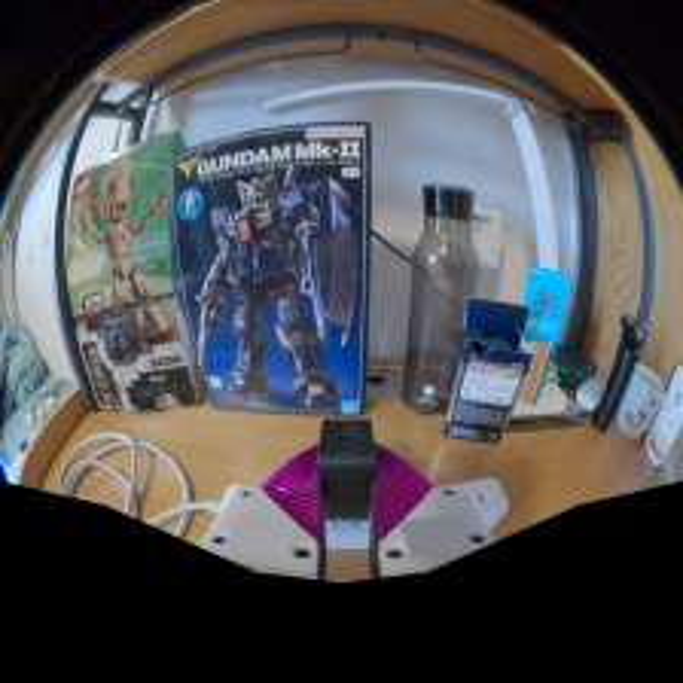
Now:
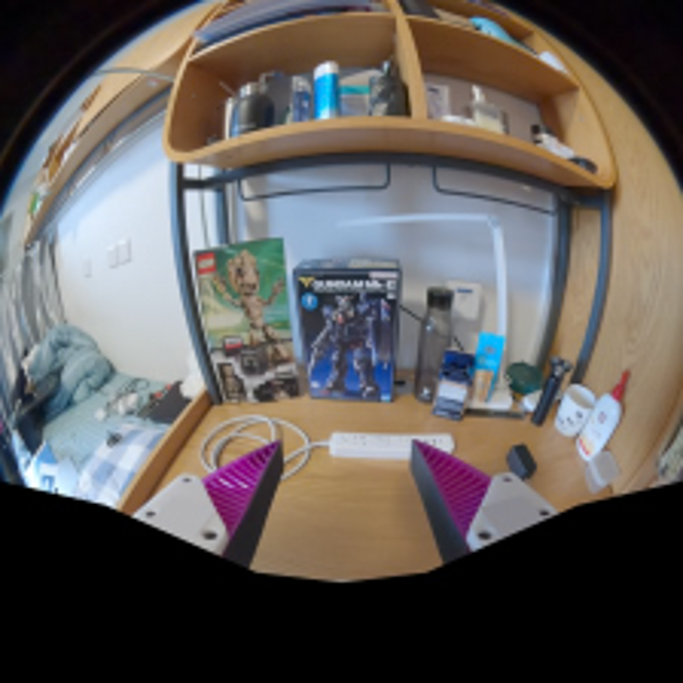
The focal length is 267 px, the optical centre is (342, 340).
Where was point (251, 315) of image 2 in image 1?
[116, 254]
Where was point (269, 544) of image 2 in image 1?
out of view
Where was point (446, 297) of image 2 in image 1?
[462, 194]
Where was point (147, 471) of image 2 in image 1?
out of view
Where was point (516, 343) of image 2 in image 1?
hidden
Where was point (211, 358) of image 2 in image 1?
[77, 334]
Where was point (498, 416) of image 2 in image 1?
[548, 425]
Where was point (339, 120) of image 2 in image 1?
out of view
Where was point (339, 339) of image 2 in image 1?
[246, 280]
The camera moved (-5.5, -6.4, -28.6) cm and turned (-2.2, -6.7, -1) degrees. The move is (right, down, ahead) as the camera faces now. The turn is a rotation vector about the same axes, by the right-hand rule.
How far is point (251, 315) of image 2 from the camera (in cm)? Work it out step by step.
Same point in image 1: (116, 254)
Lens distortion: too large to triangulate
Depth by eye ≈ 52.7 cm
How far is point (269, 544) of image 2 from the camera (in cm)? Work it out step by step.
Same point in image 1: out of view, so can't triangulate
Depth by eye ≈ 29.1 cm
